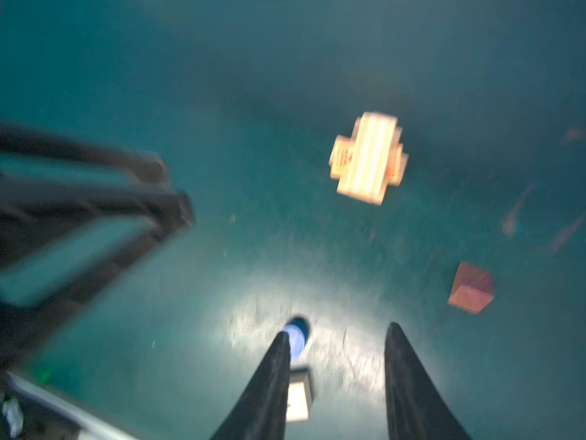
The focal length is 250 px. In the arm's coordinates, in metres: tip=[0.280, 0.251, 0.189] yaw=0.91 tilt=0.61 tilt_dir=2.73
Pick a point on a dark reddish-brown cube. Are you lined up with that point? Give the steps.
Dark reddish-brown cube: at (471, 290)
Where the gripper would land, going straight down: (349, 273)
Error right in the image ≈ 0.113 m
Error up in the image ≈ -0.011 m
Image right, in the arm's axes = (cos(yaw), sin(yaw)) = (cos(0.91), sin(0.91)) = (0.614, 0.790)
Image up, in the arm's axes = (-sin(yaw), cos(yaw)) = (-0.790, 0.614)
Move = error right × image right + error up × image up = 0.113 × (0.614, 0.790) + (-0.011) × (-0.790, 0.614) = (0.078, 0.083) m
New position = tip + move = (0.280, 0.251) + (0.078, 0.083) = (0.358, 0.334) m
Distance to move = √(0.078² + 0.083²) = 0.114 m
Lined up (within 0.02 m)? 0.114 ≥ 0.02, so no
